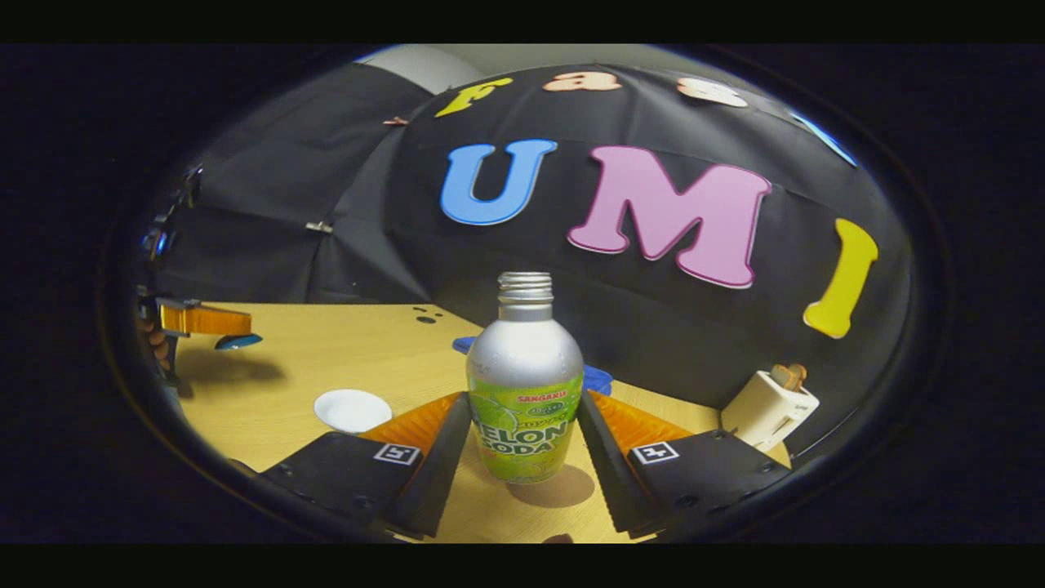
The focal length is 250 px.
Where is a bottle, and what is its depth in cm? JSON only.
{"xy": [524, 362], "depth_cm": 11.1}
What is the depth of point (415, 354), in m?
0.437
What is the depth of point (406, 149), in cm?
49.6
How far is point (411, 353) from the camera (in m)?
0.434
